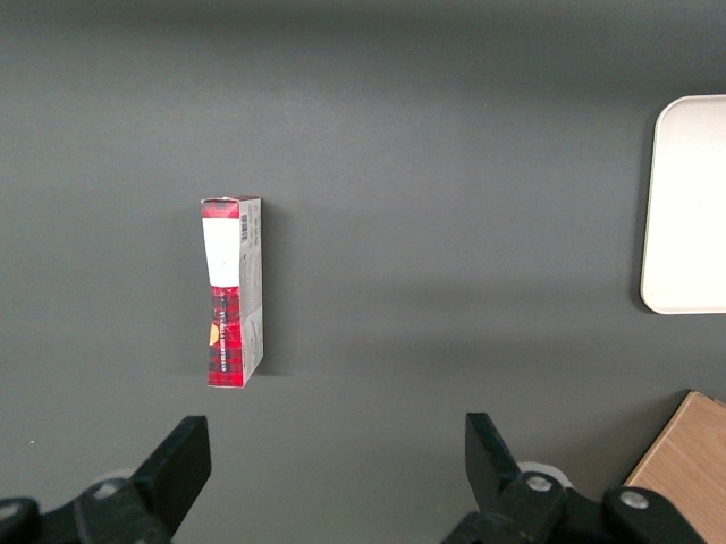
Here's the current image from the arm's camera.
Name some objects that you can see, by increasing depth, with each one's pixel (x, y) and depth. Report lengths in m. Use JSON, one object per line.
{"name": "red and white box", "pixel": [231, 226], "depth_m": 0.431}
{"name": "brown wooden box", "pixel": [686, 462], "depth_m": 0.536}
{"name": "white tray", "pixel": [684, 272], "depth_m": 0.544}

